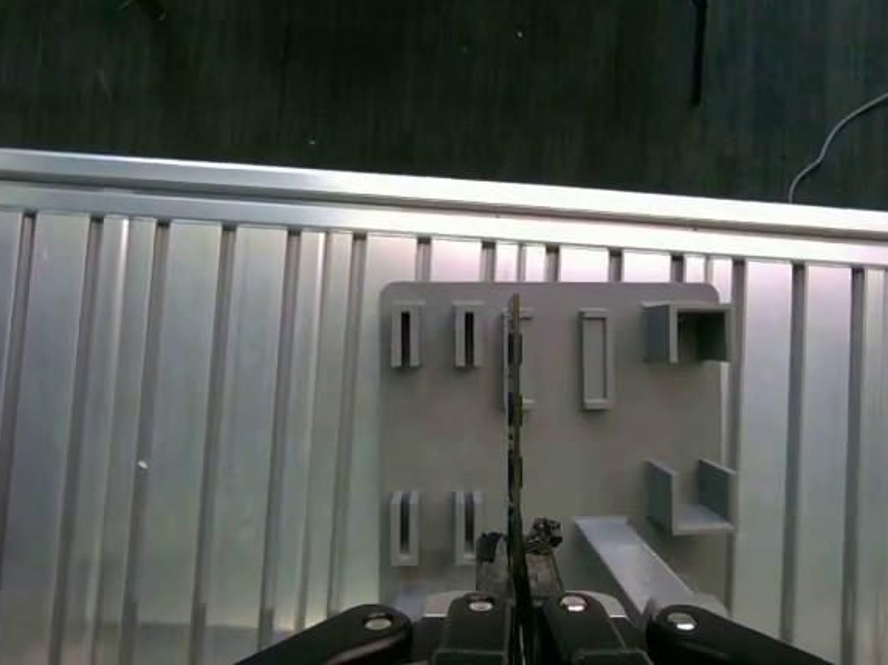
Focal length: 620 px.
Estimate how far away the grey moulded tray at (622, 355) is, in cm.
37.5
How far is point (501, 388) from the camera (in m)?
0.366
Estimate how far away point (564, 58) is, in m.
1.210
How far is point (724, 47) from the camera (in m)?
1.237
